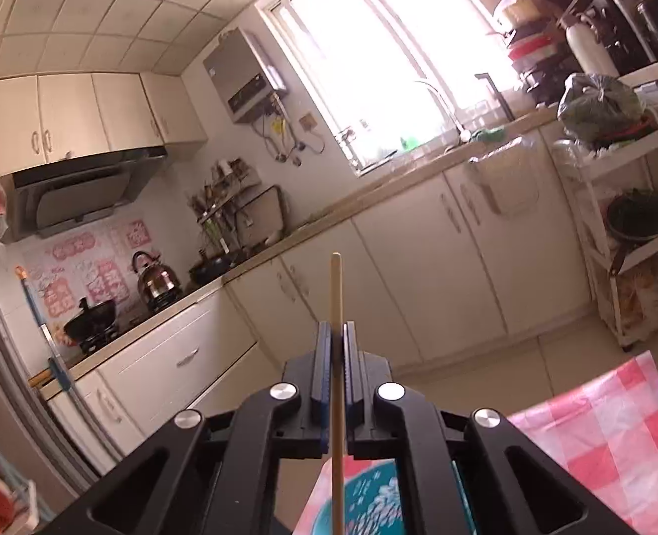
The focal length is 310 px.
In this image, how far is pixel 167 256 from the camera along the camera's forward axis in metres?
1.786

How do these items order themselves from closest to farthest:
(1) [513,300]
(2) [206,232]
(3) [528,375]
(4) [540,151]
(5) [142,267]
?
(4) [540,151] → (3) [528,375] → (1) [513,300] → (5) [142,267] → (2) [206,232]

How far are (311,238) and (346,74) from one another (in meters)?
1.032

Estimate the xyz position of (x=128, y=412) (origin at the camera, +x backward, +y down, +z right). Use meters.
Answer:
(-0.835, 0.527, -0.727)

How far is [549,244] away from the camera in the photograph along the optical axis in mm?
834

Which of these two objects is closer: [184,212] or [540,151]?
[540,151]

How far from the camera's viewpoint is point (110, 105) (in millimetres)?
1243

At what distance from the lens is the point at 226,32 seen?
1.530 m

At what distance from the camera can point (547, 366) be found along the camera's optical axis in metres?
0.824

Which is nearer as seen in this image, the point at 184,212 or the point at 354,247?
the point at 354,247

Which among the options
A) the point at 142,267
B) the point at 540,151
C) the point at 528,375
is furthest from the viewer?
the point at 142,267

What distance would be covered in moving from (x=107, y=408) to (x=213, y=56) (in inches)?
75.21

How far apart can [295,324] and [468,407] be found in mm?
831

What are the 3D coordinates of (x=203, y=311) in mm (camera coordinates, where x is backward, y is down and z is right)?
(-1305, 203, -573)

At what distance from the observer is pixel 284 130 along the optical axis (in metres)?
1.622

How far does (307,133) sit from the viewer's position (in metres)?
1.601

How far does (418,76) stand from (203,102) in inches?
56.61

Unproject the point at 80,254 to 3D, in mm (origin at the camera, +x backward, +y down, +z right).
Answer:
(-1286, -60, -1387)

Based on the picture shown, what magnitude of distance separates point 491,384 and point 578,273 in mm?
513

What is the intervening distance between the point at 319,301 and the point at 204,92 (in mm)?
1668

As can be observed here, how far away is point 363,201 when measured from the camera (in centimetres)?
106.2

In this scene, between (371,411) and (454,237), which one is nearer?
(371,411)

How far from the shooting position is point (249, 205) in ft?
5.979
